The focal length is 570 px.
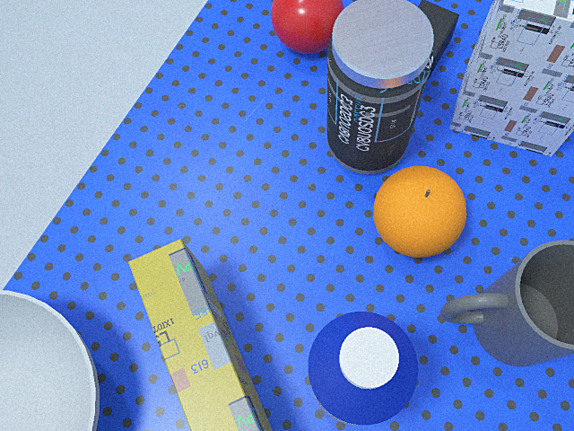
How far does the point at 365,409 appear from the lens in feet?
1.030

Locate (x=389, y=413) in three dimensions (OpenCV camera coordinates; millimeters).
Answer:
(59, 113, 321)

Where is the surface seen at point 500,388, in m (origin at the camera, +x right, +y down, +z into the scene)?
(0.167, 0.135, 0.436)

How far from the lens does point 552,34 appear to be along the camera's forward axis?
1.209ft

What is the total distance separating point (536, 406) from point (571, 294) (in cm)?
9.2

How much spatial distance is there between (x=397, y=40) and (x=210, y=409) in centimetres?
26.8

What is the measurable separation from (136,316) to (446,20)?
1.238 feet

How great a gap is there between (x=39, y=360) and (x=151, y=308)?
14.1 cm

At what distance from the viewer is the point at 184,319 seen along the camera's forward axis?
1.251 ft

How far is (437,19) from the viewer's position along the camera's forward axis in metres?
0.512

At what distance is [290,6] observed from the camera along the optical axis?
50.1cm

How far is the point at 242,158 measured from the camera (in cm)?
51.9

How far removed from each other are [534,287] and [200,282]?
270mm

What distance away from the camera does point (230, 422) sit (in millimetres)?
357

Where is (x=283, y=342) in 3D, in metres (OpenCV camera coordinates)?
(-0.002, 0.103, 0.459)

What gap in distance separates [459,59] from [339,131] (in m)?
0.175

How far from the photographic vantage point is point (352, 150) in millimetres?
464

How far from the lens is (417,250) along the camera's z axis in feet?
1.424
